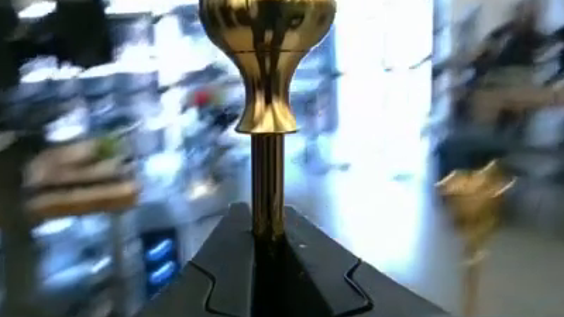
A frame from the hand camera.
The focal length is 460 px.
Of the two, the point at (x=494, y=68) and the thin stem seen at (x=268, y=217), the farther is the point at (x=494, y=68).
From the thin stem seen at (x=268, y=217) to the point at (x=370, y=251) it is two hundred ninety-three centimetres.
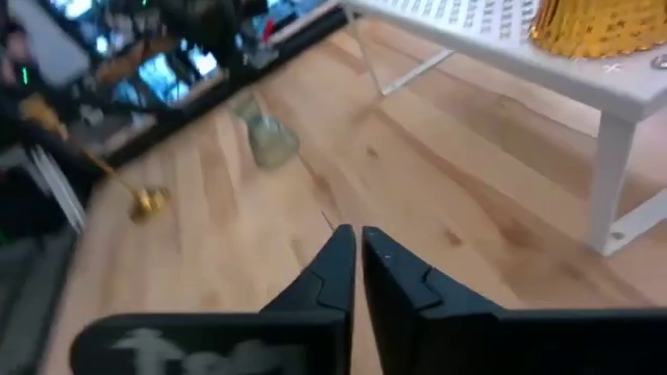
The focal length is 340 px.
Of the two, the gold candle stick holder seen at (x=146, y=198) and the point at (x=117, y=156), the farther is the point at (x=117, y=156).
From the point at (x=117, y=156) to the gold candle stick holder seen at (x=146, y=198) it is twenty-three centimetres.
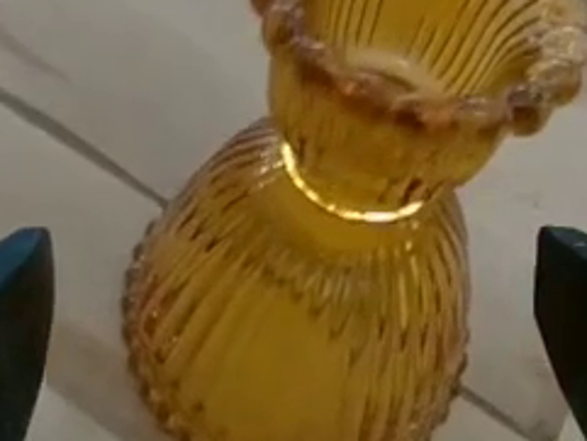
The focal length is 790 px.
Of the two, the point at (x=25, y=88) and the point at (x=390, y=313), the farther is the point at (x=25, y=88).
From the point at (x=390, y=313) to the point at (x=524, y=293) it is six centimetres.
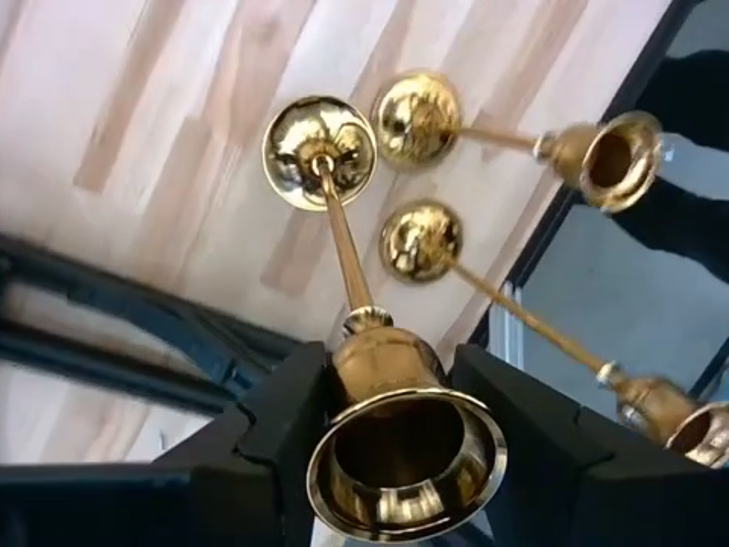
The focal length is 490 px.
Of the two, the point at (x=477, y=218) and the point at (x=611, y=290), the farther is the point at (x=611, y=290).
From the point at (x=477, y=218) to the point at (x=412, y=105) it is eleven centimetres.
